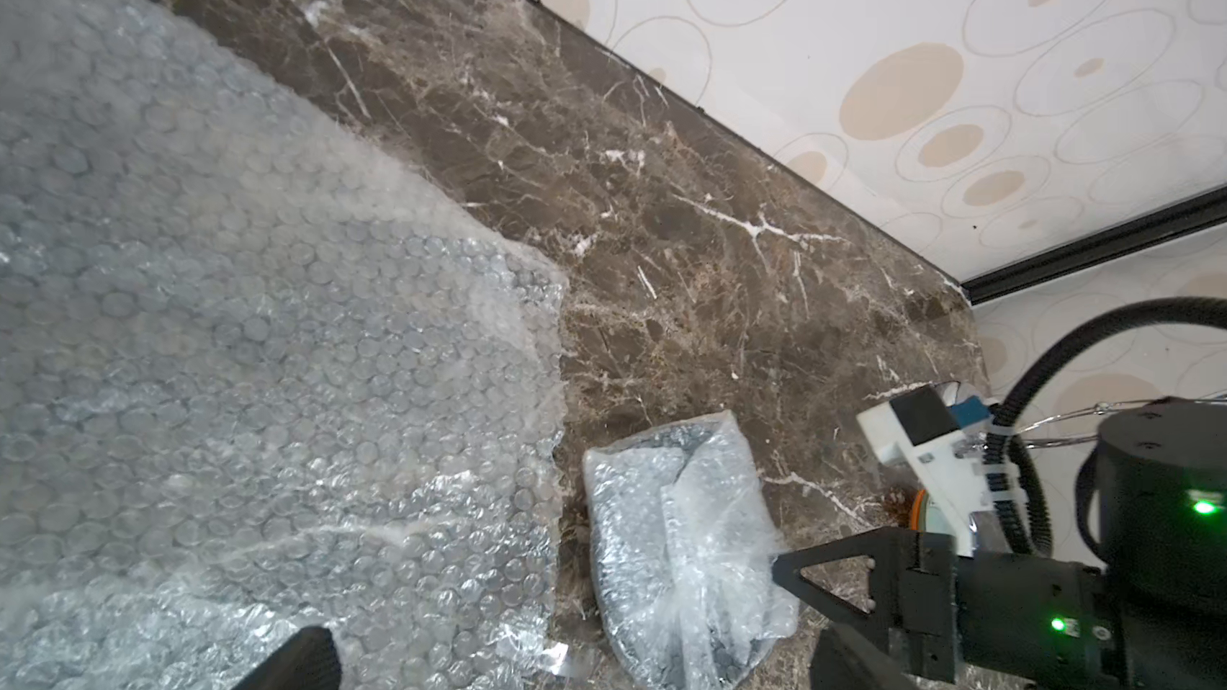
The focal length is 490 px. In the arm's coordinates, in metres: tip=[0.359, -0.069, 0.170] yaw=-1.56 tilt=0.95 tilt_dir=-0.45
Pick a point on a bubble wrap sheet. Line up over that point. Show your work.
Bubble wrap sheet: pixel (225, 400)
Going straight down, the gripper lands at: (390, 603)
Error right in the picture ≈ -0.078 m
Error up in the picture ≈ 0.077 m
Picture right, in the arm's axes = (cos(yaw), sin(yaw)) = (cos(-1.56), sin(-1.56)) = (0.011, -1.000)
Picture up, in the arm's axes = (-sin(yaw), cos(yaw)) = (1.000, 0.011)
Move = error right * picture right + error up * picture up = -0.078 * (0.011, -1.000) + 0.077 * (1.000, 0.011) = (0.076, 0.079) m
Goal = tip + move = (0.359, -0.069) + (0.076, 0.079) = (0.435, 0.010) m
Distance to move = sqrt(0.076^2 + 0.079^2) = 0.110 m
Lined up to begin with (within 0.02 m)? 0.110 >= 0.02, so no
